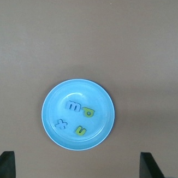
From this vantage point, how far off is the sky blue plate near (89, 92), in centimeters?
59.8

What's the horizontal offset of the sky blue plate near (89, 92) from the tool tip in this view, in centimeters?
right: 0.5

